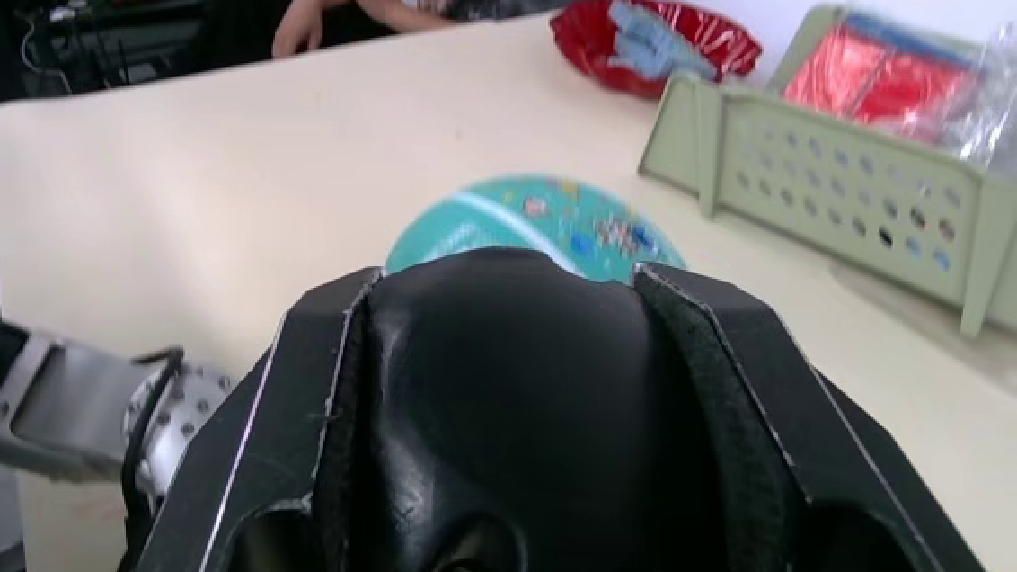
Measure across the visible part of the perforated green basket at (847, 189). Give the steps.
Real size ≈ 9.9 cm
Opposite edges: (823, 248), (872, 132)
Size in the image = √((872 - 823)² + (248 - 132)²) = 126 px
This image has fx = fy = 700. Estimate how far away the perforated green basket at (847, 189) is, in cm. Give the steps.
Depth = focal length × real size / size in the image = 700 × 9.9 / 126 = 55.0 cm
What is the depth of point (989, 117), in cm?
53.1
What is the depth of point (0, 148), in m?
0.653
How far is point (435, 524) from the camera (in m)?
0.063
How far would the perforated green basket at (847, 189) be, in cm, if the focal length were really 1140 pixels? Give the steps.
Depth = focal length × real size / size in the image = 1140 × 9.9 / 126 = 89.6 cm
